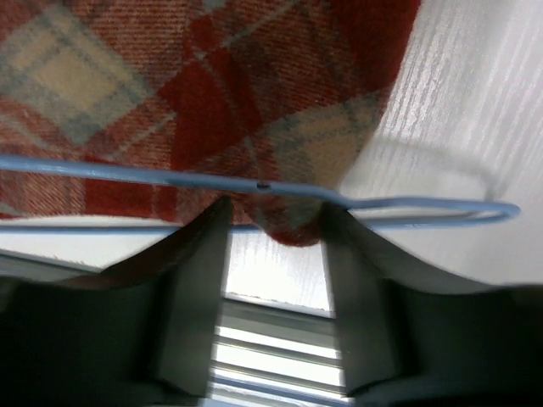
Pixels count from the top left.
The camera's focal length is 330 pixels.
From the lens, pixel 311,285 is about 21.1 cm away.
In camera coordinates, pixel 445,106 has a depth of 14.4 cm.
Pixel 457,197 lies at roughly 16.6 cm from the camera.
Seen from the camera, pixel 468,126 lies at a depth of 14.6 cm.
